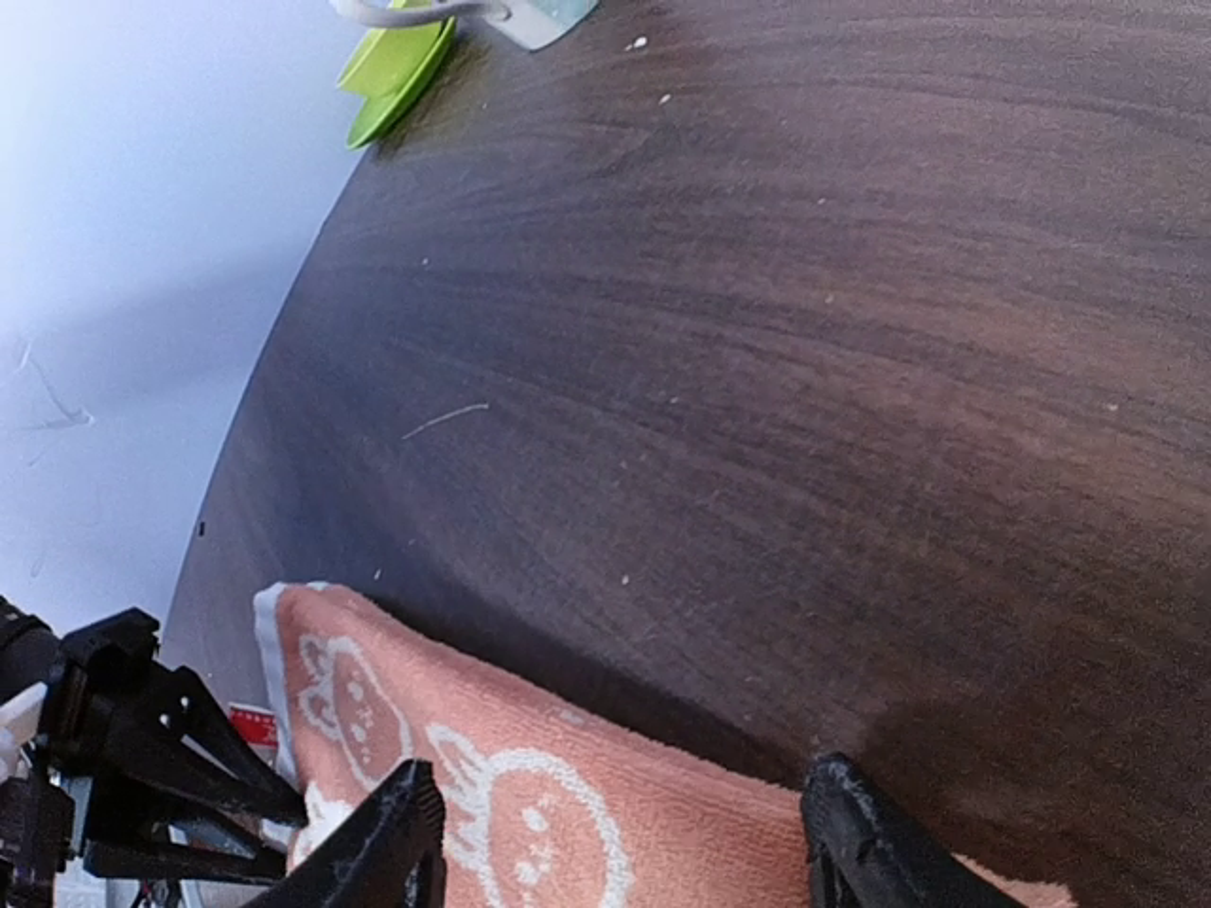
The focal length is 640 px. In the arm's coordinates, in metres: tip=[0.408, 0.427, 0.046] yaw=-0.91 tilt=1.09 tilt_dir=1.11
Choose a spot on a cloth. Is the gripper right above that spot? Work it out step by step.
Cloth: at (568, 816)
Going straight down, the gripper lands at: (680, 790)
Gap right in the image: about -0.026 m
Gap up in the image: about -0.005 m
Image right, in the arm's axes = (cos(yaw), sin(yaw)) = (cos(-0.91), sin(-0.91)) = (0.614, -0.790)
Image up, in the arm's axes = (-sin(yaw), cos(yaw)) = (0.790, 0.614)
Move = gap right * image right + gap up * image up = -0.026 * (0.614, -0.790) + (-0.005) * (0.790, 0.614) = (-0.020, 0.017) m
Target = tip + move = (0.408, 0.427) + (-0.020, 0.017) = (0.388, 0.444) m
Length of the move = sqrt((-0.020)^2 + 0.017^2) = 0.026 m
Lined up (within 0.02 m)? 0.026 >= 0.02, so no
